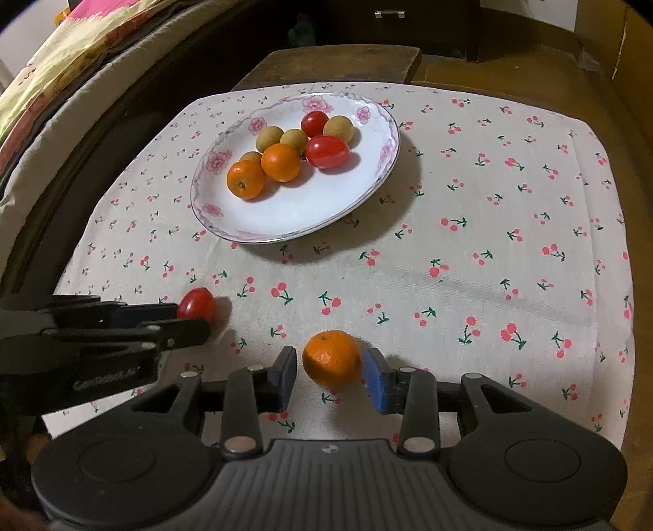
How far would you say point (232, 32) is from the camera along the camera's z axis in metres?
0.497

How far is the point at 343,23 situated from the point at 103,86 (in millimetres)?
786

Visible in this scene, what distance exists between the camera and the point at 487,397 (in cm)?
7.8

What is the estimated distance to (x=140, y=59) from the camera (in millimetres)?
329

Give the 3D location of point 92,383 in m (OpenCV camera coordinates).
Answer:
(-0.098, 0.041, 0.093)

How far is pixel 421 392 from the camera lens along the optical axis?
0.265ft

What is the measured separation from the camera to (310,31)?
727mm

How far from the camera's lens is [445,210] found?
0.214m

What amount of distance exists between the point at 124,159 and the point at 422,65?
0.853m

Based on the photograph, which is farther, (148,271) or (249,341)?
(148,271)

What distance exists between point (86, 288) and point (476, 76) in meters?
1.038

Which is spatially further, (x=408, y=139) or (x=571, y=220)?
(x=408, y=139)

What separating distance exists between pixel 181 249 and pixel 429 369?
23.3 cm

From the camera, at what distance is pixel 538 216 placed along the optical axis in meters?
0.191

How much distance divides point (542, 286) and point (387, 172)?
0.440 feet

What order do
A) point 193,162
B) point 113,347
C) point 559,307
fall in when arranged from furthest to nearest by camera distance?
point 193,162 → point 559,307 → point 113,347

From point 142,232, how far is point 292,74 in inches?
12.33

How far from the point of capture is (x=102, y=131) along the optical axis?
330 mm

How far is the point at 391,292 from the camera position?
0.653ft

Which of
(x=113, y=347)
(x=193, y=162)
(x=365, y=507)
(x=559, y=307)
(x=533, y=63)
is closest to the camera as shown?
(x=365, y=507)

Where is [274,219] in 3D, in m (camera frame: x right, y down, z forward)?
(-0.044, -0.052, 0.240)

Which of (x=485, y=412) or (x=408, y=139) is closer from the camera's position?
(x=485, y=412)

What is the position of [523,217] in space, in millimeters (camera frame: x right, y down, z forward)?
(148, -51, 194)
